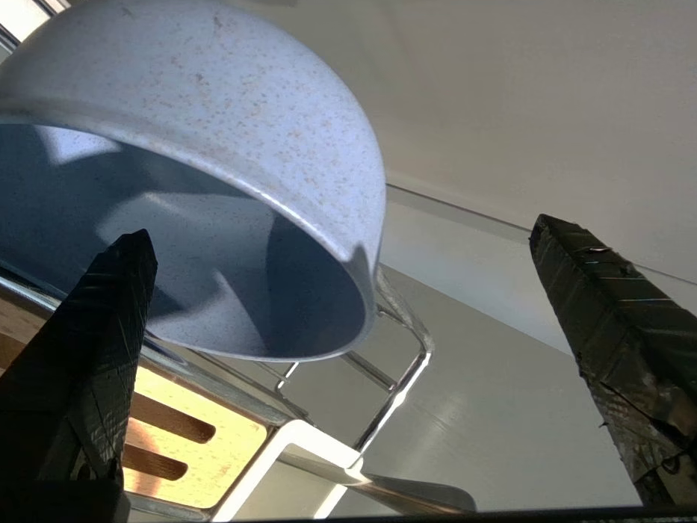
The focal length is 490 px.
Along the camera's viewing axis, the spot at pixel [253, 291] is 17.1 centimeters out.
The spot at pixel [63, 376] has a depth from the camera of 7.2 centimeters.
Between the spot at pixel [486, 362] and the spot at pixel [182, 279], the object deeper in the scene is the spot at pixel [486, 362].
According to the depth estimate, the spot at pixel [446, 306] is 30.7 centimeters from the camera.
